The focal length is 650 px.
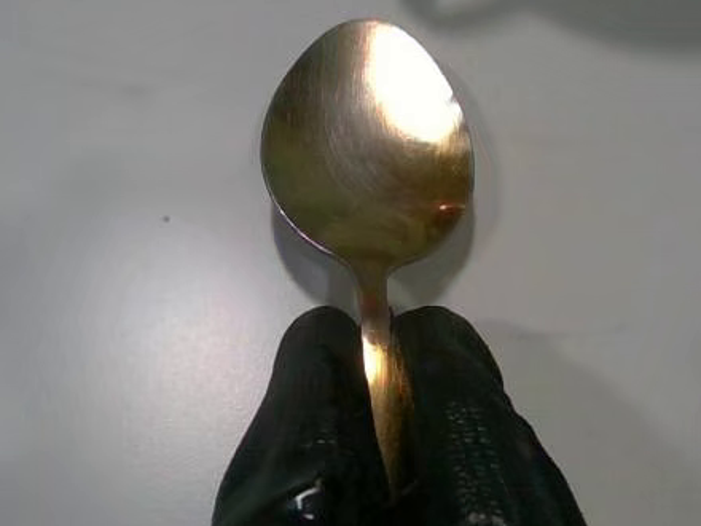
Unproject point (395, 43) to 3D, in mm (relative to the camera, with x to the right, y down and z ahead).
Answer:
(8, -40, 119)

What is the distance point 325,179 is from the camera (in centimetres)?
11.5

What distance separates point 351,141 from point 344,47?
17 millimetres

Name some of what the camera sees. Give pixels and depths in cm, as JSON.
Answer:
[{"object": "gold spoon", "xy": [368, 149], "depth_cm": 11.6}]

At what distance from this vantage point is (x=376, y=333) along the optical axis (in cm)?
10.0

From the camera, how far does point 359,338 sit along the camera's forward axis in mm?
94

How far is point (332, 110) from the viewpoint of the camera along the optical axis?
0.381ft

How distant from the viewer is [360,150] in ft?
0.380

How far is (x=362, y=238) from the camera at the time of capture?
0.366 feet

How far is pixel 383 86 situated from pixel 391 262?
1.28 inches

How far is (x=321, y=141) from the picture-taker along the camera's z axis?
0.116 metres

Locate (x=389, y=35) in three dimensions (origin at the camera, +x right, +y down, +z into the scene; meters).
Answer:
(0.007, -0.041, 0.119)

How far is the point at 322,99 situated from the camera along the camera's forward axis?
0.381ft
